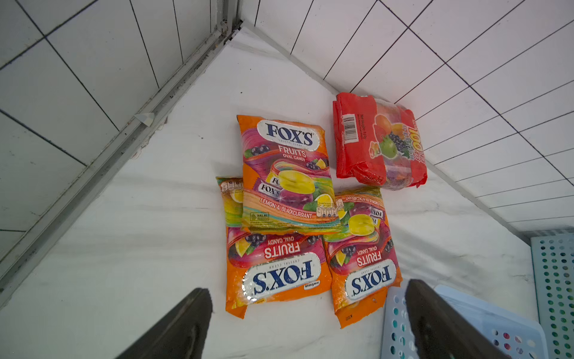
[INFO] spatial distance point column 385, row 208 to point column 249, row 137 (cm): 27
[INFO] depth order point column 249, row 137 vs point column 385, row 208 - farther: point column 385, row 208
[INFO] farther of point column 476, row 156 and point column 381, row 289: point column 476, row 156
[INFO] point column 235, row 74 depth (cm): 32
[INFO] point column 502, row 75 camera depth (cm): 28
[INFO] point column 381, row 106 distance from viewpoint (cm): 34
